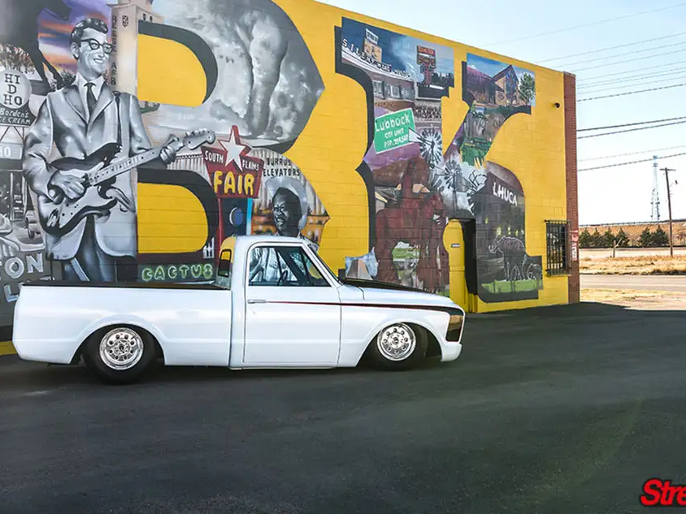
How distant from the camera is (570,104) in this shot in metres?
20.4

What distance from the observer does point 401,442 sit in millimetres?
5491

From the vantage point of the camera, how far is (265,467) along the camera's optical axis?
491 cm

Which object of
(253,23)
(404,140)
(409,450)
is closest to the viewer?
(409,450)

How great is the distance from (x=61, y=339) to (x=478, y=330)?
8.44 m

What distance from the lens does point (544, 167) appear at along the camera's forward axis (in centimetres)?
1965

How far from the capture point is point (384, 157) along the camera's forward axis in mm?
15615

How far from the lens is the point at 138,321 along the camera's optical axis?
7.80 metres

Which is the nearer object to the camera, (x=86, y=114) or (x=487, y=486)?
(x=487, y=486)

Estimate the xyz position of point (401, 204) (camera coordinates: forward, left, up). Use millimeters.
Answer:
(15954, -1376, 1232)

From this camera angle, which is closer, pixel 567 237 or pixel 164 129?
pixel 164 129

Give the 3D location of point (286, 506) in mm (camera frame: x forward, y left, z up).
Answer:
(4153, 342, -1512)

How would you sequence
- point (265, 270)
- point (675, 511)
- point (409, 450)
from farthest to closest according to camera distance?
point (265, 270) > point (409, 450) > point (675, 511)

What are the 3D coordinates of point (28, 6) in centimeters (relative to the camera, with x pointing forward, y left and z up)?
(1102, 504, 402)

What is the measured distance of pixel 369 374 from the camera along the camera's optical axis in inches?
337

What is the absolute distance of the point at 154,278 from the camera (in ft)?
39.6

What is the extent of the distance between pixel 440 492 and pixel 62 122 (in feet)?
31.3

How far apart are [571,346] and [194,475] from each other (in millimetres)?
8046

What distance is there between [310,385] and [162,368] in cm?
229

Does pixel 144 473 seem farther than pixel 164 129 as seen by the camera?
No

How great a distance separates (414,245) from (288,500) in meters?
12.3

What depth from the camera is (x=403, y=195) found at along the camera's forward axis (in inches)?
631

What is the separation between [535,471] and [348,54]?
39.0 feet
